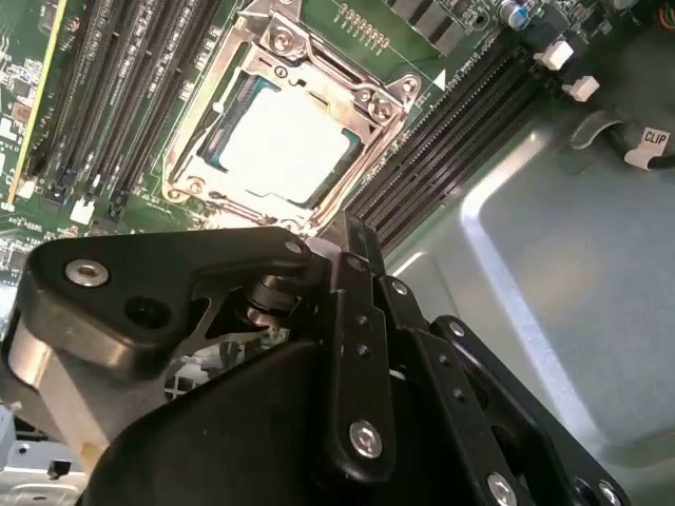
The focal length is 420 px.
**Question:** Say whether the socket @ (x=291, y=127) is located less than 0.1 m from the camera that shot this. True or false?
**Answer:** false

**Question:** Can you tell how far the surface at (x=228, y=428) is from the camera? Report lengths in metres.
**Answer:** The camera is 0.062 m from the surface at (x=228, y=428).

**Question:** Please tell me the depth of the surface at (x=223, y=36) as seen from the camera. Report lengths in metres.
**Answer:** 0.140 m.

**Question:** Give the depth of the surface at (x=65, y=327) relative to the camera. Report lengths in metres.
**Answer:** Roughly 0.063 m from the viewpoint.

**Question:** Could you estimate how far the surface at (x=29, y=480) is from the camera? Report lengths in metres.
**Answer:** Looks like 0.182 m.

**Question:** The surface at (x=289, y=404) is how far from the surface at (x=65, y=327)? Report lengths in metres.
**Answer:** ~0.037 m

**Question:** the camera and the surface at (x=91, y=439) more than 0.1 m apart? True or false?
**Answer:** false

